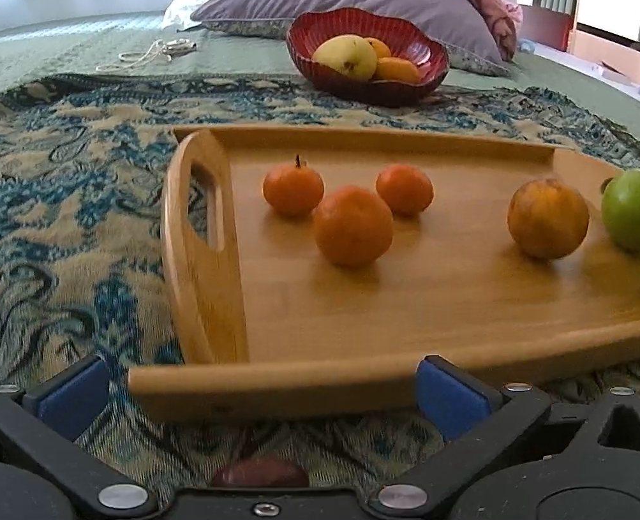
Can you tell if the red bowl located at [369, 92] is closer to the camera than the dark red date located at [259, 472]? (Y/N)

N

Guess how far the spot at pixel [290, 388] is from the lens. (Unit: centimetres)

15.6 cm

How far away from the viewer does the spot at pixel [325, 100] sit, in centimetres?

50.9 cm

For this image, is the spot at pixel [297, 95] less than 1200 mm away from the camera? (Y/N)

Y

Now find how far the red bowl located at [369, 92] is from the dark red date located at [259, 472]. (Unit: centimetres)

47.7 cm

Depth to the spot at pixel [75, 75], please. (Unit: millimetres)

498 mm

